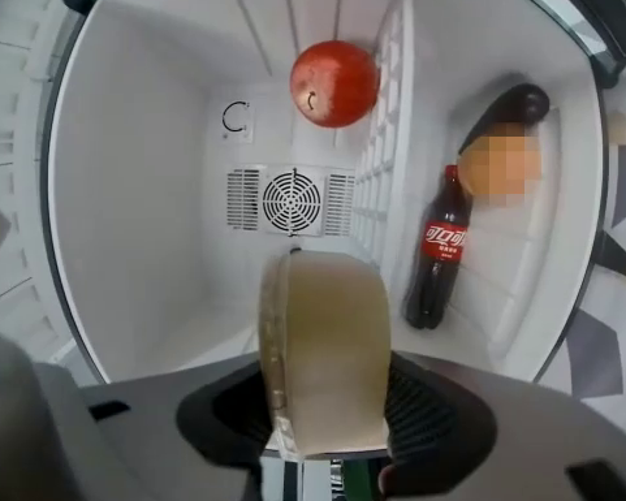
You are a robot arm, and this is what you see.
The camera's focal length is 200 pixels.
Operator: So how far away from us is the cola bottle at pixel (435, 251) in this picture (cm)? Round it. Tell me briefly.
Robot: The depth is 23 centimeters.
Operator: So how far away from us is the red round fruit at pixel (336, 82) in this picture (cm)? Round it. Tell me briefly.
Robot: The depth is 13 centimeters.
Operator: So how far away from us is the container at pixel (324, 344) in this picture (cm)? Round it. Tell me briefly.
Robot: The depth is 7 centimeters.
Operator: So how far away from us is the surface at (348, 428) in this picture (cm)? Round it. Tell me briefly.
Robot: The depth is 7 centimeters.
